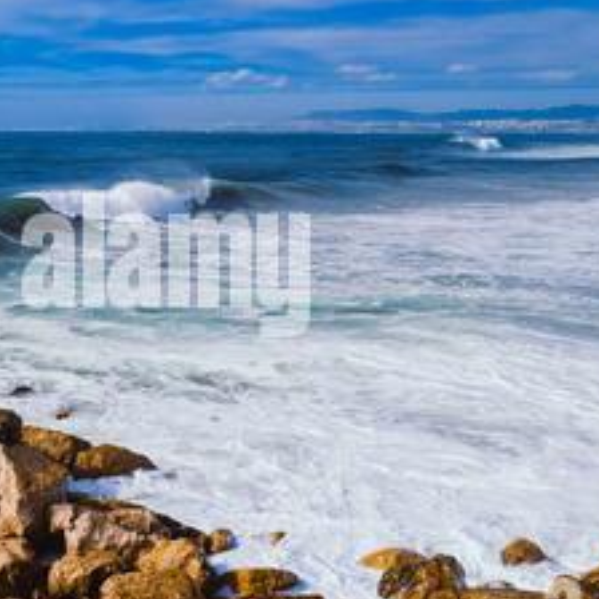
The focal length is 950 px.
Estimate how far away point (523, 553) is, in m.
5.80
